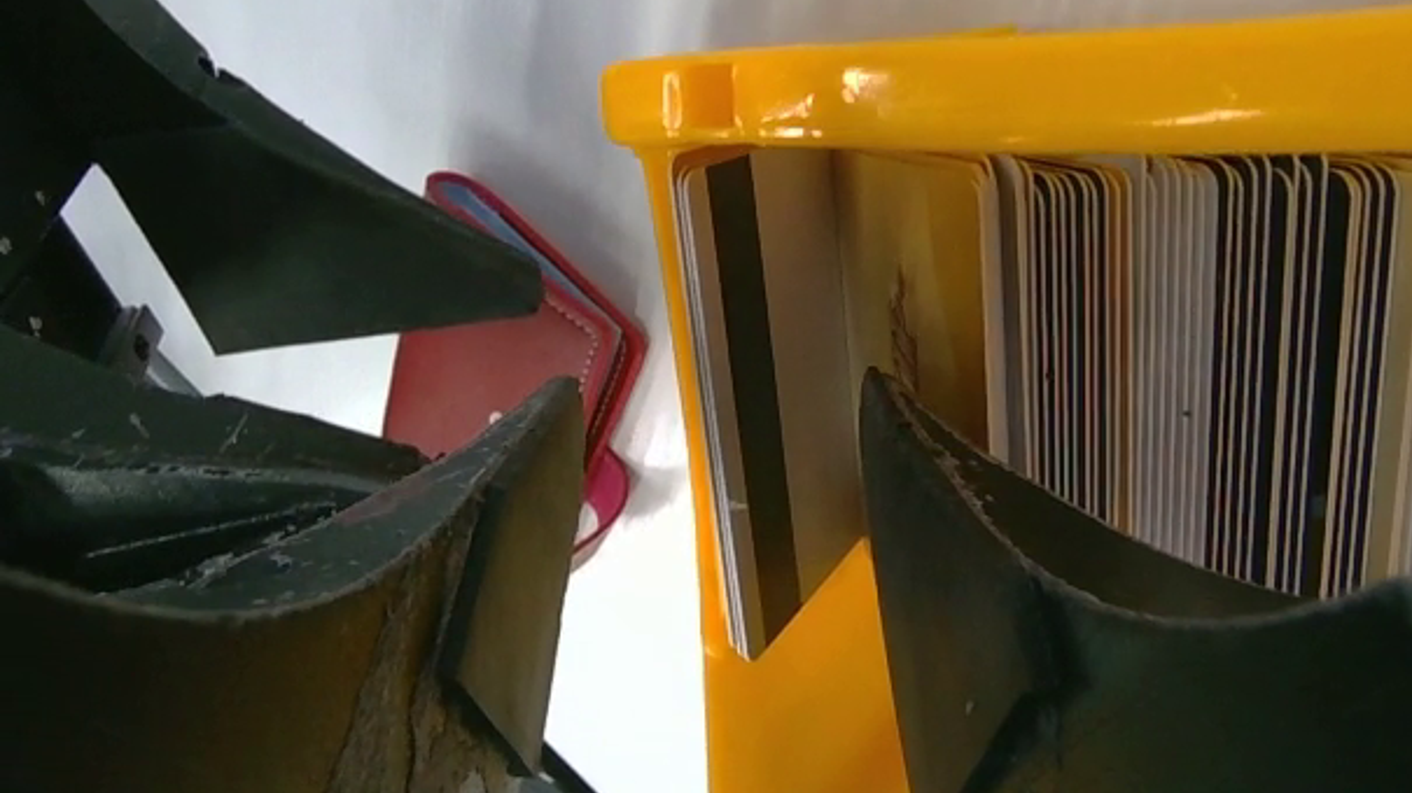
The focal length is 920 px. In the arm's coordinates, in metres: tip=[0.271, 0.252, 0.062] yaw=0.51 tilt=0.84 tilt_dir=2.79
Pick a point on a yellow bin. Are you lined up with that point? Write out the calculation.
Yellow bin: pixel (1382, 80)
Where the gripper would land, going straight down: (723, 393)
Error right in the image ≈ 0.082 m
Error up in the image ≈ 0.055 m
Image right, in the arm's axes = (cos(yaw), sin(yaw)) = (cos(0.51), sin(0.51)) = (0.873, 0.488)
Image up, in the arm's axes = (-sin(yaw), cos(yaw)) = (-0.488, 0.873)
Move = error right × image right + error up × image up = 0.082 × (0.873, 0.488) + 0.055 × (-0.488, 0.873) = (0.045, 0.088) m
New position = tip + move = (0.271, 0.252) + (0.045, 0.088) = (0.316, 0.340) m
Distance to move = √(0.045² + 0.088²) = 0.099 m
Lined up (within 0.02 m)? 0.099 ≥ 0.02, so no
